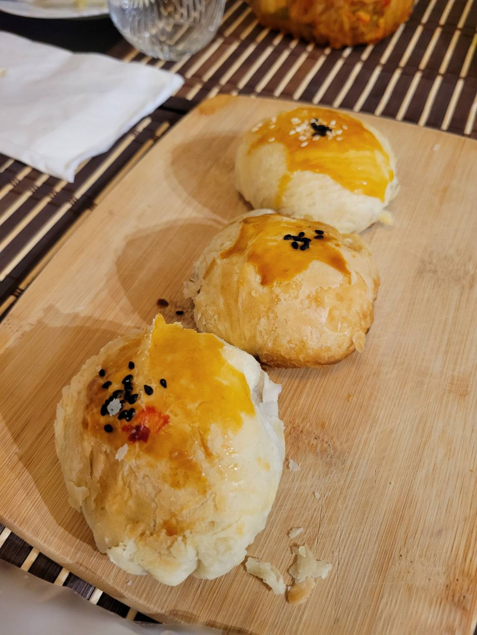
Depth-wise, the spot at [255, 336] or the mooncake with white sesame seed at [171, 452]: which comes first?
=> the mooncake with white sesame seed at [171, 452]
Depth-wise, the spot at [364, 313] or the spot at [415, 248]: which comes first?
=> the spot at [364, 313]
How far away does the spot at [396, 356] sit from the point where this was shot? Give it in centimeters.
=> roughly 25.9 cm
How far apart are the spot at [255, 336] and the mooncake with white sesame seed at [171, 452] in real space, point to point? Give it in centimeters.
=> roughly 5.5 cm
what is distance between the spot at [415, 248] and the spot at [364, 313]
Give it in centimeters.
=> roughly 5.3 cm
